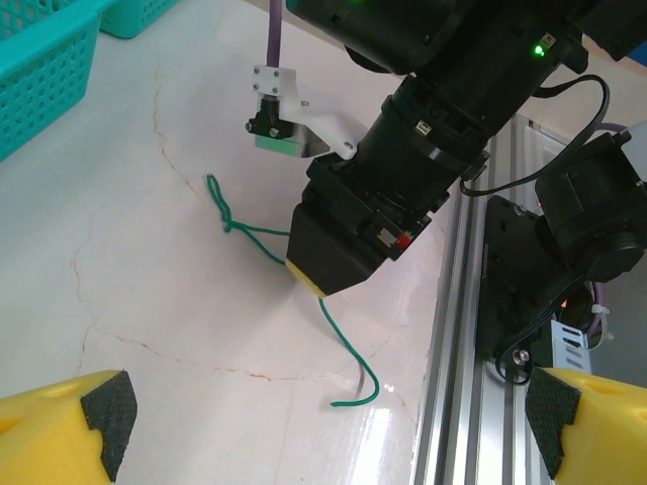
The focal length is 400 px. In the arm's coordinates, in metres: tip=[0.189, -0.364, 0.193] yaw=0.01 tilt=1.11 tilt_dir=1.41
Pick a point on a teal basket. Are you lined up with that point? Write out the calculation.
Teal basket: at (48, 35)
Spot straight below the gripper: (235, 473)
Gap right in the image ≈ -0.147 m
Gap up in the image ≈ 0.200 m
Image right, in the arm's axes = (cos(yaw), sin(yaw)) = (cos(0.01), sin(0.01)) = (1.000, 0.010)
Image up, in the arm's axes = (-sin(yaw), cos(yaw)) = (-0.010, 1.000)
Move = gap right × image right + gap up × image up = -0.147 × (1.000, 0.010) + 0.200 × (-0.010, 1.000) = (-0.149, 0.199) m
New position = tip + move = (0.189, -0.364) + (-0.149, 0.199) = (0.040, -0.165) m
Distance to move = √((-0.149)² + 0.199²) = 0.249 m
Lined up (within 0.02 m)? 0.249 ≥ 0.02, so no
